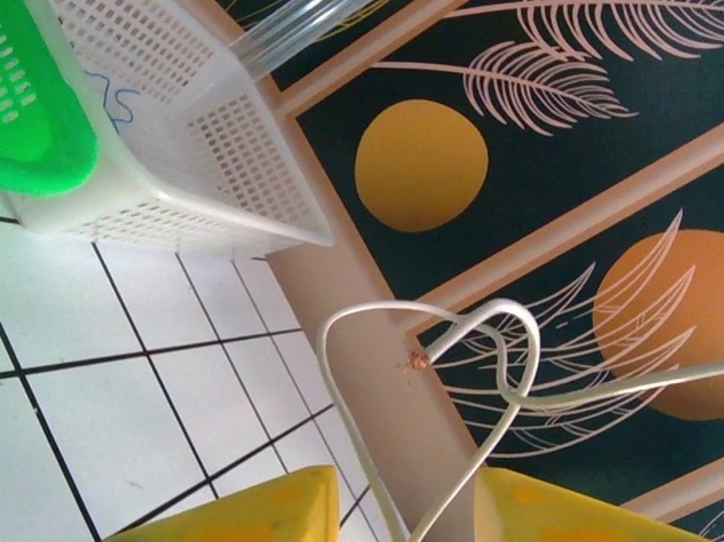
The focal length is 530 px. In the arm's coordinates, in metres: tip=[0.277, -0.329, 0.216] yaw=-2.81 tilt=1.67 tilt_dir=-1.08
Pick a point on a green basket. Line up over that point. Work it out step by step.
Green basket: pixel (35, 147)
Going straight down, the gripper lands: below the picture
Offset right in the picture ≈ -0.146 m
Offset up in the picture ≈ 0.179 m
Picture right, in the arm's axes = (cos(yaw), sin(yaw)) = (cos(-2.81), sin(-2.81)) = (-0.946, -0.326)
Picture up, in the arm's axes = (-sin(yaw), cos(yaw)) = (0.326, -0.946)
Move = offset right × picture right + offset up × picture up = -0.146 × (-0.946, -0.326) + 0.179 × (0.326, -0.946) = (0.196, -0.122) m
Goal = tip + move = (0.277, -0.329) + (0.196, -0.122) = (0.473, -0.451) m
Distance to move = √(0.196² + (-0.122)²) = 0.231 m
Lined up already (within 0.02 m)? 0.231 ≥ 0.02, so no
